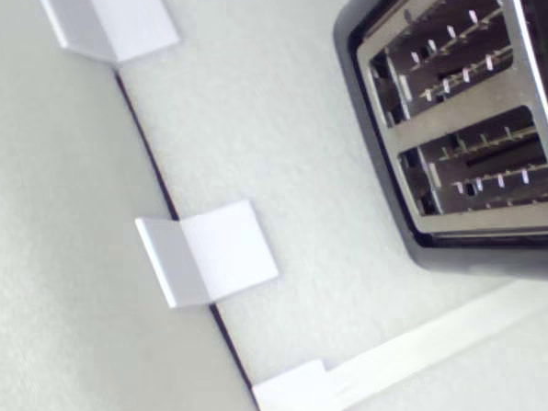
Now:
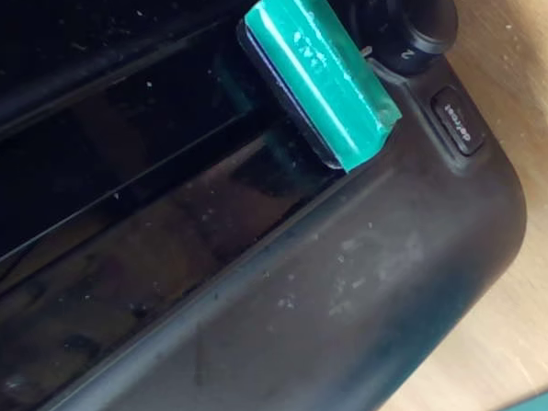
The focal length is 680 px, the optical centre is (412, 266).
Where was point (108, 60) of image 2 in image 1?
out of view
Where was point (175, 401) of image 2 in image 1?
out of view
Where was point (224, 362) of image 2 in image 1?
out of view
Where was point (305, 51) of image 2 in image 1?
out of view
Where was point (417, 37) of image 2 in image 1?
out of view
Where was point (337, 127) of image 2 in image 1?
out of view
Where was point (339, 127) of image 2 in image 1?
out of view
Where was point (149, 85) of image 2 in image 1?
out of view
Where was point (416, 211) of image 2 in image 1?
out of view
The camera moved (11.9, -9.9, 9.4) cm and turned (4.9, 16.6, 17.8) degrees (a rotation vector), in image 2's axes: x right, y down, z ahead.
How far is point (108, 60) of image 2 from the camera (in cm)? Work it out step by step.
Match in image 1: out of view, so can't triangulate
Estimated depth ≈ 19.1 cm
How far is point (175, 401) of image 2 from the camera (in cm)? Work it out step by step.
Match in image 1: out of view, so can't triangulate
Estimated depth ≈ 18.0 cm
